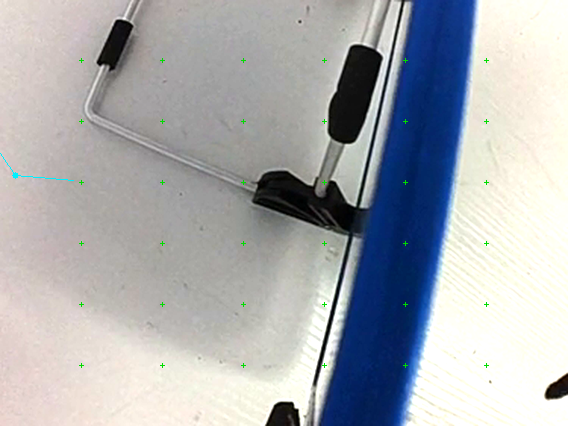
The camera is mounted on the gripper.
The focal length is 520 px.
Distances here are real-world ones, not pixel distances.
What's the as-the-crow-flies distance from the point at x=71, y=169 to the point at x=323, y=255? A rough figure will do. 14 cm
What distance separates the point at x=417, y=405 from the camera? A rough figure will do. 26 cm
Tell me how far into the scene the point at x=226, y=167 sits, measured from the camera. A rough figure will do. 26 cm
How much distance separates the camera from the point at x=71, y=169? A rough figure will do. 25 cm
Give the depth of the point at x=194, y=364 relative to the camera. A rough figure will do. 24 cm
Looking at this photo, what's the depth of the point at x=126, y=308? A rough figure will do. 24 cm
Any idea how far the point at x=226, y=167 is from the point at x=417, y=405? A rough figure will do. 16 cm
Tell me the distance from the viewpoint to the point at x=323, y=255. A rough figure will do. 27 cm
